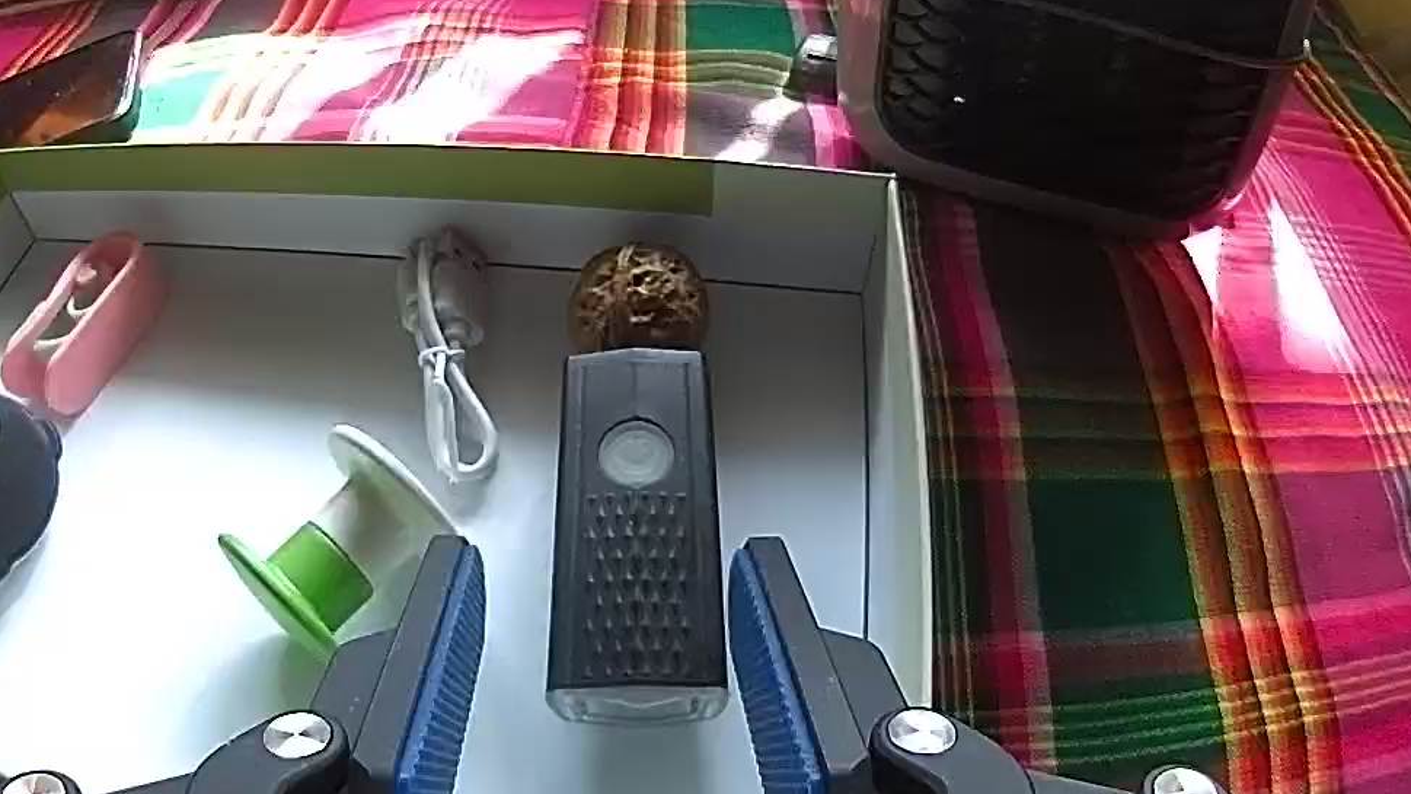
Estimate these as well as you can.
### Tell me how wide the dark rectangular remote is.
1.0 inches

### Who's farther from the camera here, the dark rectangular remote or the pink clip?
the pink clip

